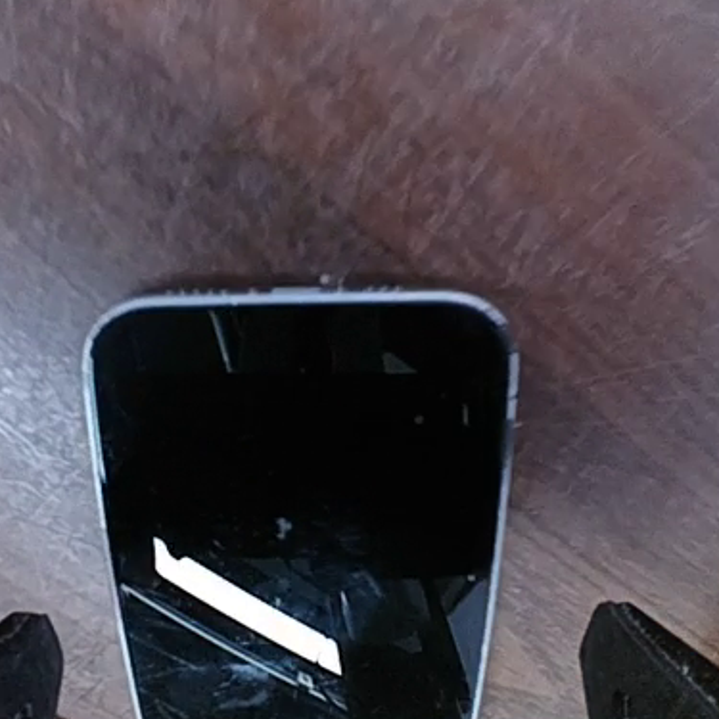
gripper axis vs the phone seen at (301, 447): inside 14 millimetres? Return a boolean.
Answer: false
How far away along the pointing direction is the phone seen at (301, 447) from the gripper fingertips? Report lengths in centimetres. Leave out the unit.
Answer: 2.5
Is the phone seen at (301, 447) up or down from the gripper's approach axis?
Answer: up
